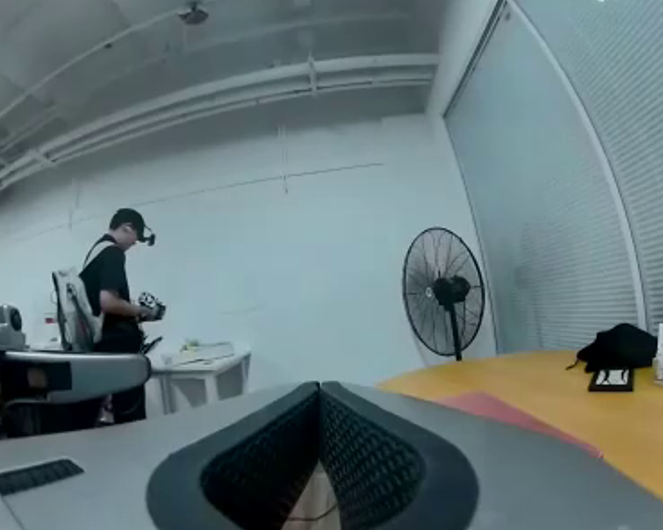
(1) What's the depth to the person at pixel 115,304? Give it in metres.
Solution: 1.11 m
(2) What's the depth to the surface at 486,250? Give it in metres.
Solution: 1.64 m
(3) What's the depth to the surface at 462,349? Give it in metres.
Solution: 1.50 m
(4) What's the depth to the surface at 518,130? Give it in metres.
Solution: 1.12 m
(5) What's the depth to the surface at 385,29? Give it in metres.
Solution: 2.00 m
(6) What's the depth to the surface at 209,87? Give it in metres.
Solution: 1.69 m
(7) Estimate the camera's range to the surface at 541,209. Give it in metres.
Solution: 1.08 m
